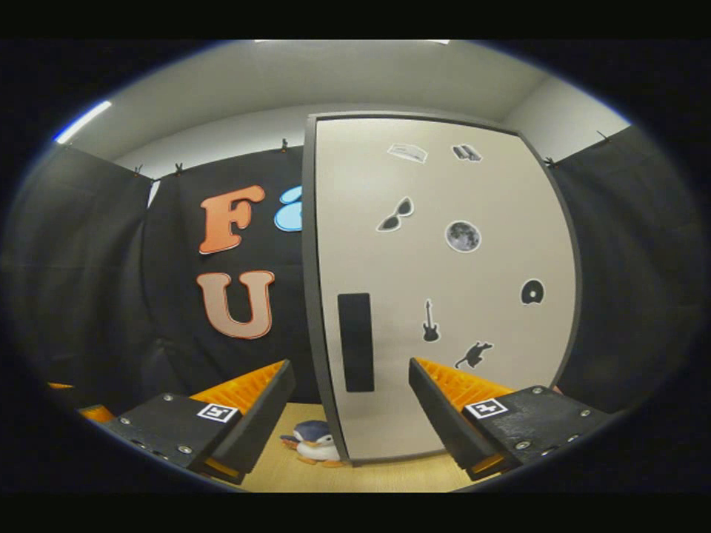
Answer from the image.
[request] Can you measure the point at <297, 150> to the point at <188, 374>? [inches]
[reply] 48.3 inches
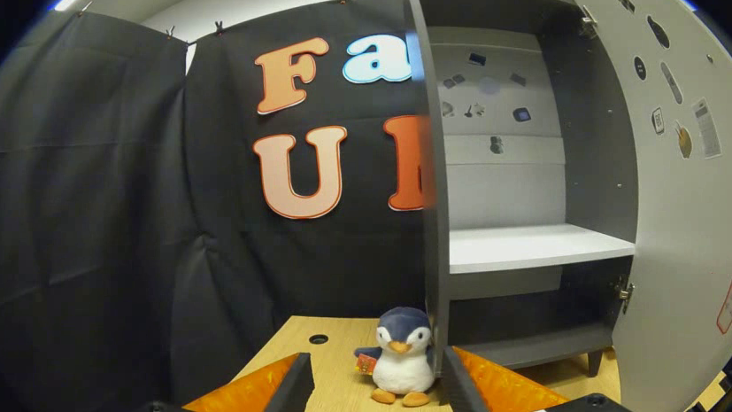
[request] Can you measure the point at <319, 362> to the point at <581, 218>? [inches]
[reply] 29.3 inches
